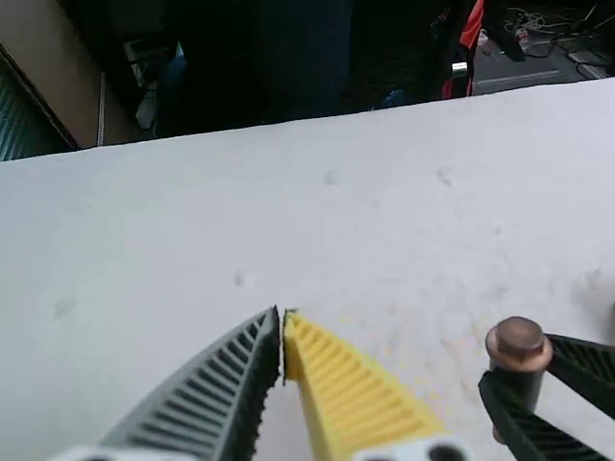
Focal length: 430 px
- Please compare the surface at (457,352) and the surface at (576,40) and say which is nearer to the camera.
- The surface at (457,352).
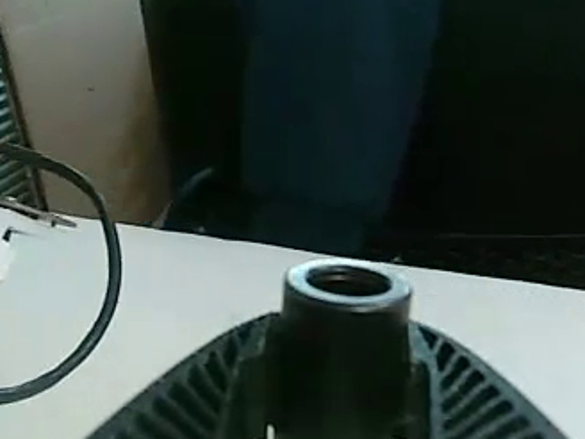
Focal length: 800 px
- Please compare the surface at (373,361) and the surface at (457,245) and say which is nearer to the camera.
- The surface at (373,361).
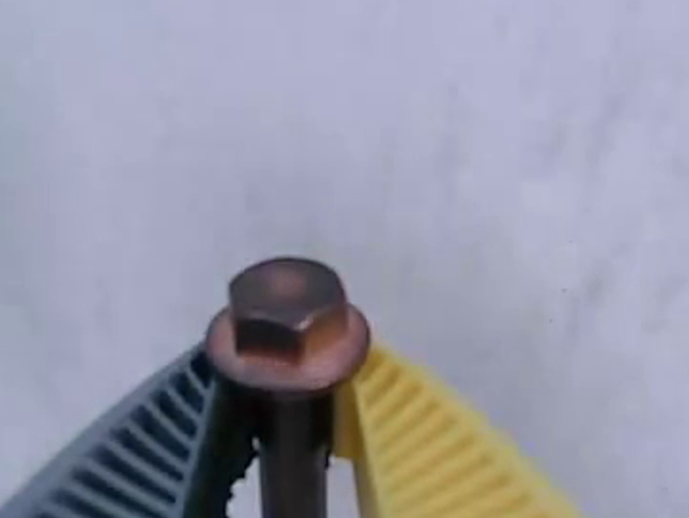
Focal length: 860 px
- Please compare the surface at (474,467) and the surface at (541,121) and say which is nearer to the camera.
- The surface at (474,467).
